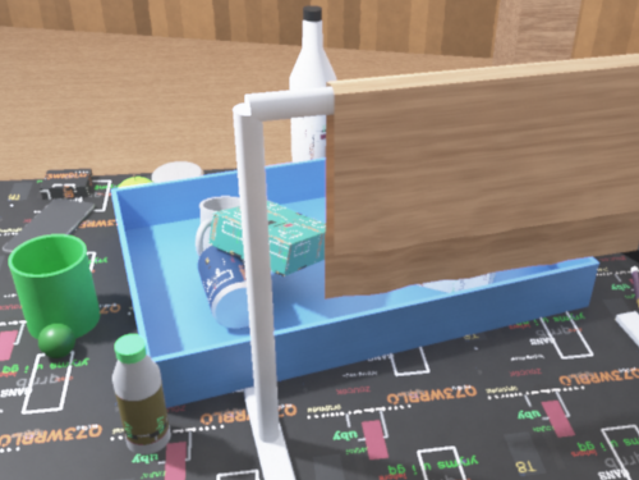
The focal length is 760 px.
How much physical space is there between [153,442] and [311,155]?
0.60m

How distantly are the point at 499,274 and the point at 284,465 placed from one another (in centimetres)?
46.1

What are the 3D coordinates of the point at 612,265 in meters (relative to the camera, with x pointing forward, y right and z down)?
(1.125, 0.447, 0.039)

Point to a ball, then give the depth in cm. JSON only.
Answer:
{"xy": [56, 341], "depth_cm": 94.7}

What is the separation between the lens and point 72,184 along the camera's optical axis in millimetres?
1286

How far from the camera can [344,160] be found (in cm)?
66.0

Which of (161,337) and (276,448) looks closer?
(276,448)

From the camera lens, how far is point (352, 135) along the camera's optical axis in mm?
648

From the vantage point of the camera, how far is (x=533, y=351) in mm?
970

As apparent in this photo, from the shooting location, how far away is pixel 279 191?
1.25 m

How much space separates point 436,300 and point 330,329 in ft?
0.46

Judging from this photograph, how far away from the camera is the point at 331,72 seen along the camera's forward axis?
122.8cm

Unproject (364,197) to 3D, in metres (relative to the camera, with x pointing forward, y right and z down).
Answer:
(0.686, 0.041, -0.038)

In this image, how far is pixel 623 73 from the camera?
683mm

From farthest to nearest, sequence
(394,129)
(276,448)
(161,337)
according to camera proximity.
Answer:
(161,337) → (276,448) → (394,129)

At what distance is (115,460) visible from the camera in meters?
0.84

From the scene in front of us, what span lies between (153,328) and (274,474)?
0.30m

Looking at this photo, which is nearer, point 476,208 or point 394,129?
point 394,129

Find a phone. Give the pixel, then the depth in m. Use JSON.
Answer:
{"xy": [53, 222], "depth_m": 1.219}
